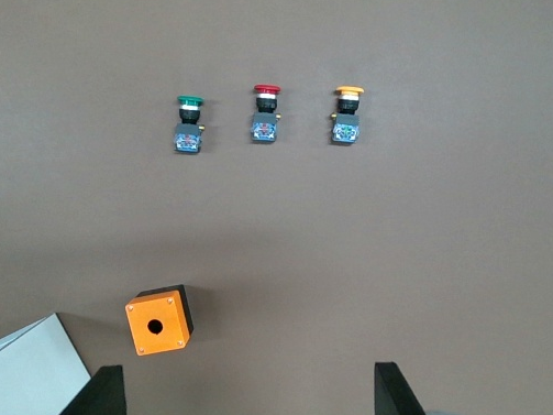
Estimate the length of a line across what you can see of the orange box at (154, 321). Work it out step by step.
True span ≈ 8.5 cm
Opposite edges: (130, 327), (189, 314)
Span in the image = √((189 − 130)² + (327 − 314)²) = 60 px
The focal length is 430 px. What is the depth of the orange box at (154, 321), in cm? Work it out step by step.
Depth = focal length × true span ÷ span in the image = 430 × 8.5 ÷ 60 = 60.9 cm
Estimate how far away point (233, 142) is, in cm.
63.2
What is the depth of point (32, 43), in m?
0.616
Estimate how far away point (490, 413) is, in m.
0.684
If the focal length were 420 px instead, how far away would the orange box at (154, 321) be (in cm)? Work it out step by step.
Depth = focal length × true span ÷ span in the image = 420 × 8.5 ÷ 60 = 59.5 cm
